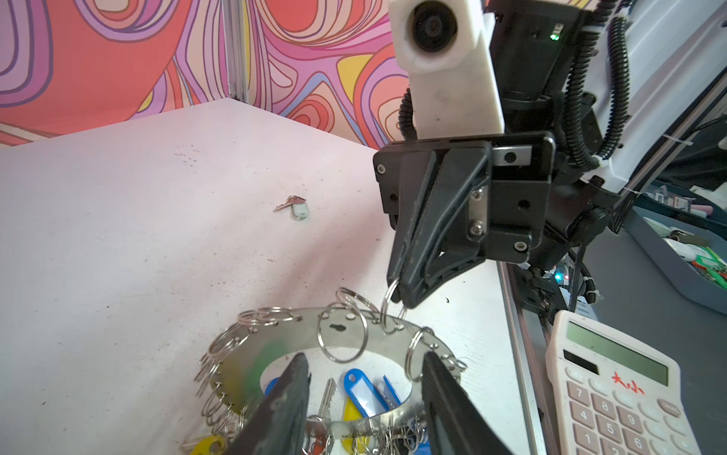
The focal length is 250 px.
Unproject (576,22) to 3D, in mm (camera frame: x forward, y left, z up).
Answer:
(148, -123, 109)

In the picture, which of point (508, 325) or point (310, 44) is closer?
point (508, 325)

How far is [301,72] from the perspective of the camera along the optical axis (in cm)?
68.6

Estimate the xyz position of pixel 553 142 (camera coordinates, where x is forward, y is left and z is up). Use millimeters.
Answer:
(134, -100, 40)

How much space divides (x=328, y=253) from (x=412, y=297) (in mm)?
239

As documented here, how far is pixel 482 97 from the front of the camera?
136mm

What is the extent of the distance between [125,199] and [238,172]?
150mm

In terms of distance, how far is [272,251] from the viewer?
0.32 meters

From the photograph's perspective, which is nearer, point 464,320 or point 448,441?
point 448,441

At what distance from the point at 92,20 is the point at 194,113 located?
0.18 metres

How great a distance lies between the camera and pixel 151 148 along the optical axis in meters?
0.43

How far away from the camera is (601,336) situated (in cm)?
27.2

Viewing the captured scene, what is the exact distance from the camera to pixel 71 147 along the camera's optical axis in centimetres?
38.9

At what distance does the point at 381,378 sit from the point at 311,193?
0.29m

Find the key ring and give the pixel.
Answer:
[290,335]

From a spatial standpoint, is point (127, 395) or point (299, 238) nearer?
point (127, 395)

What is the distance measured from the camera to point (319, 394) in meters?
0.21

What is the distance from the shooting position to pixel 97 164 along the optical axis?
371mm
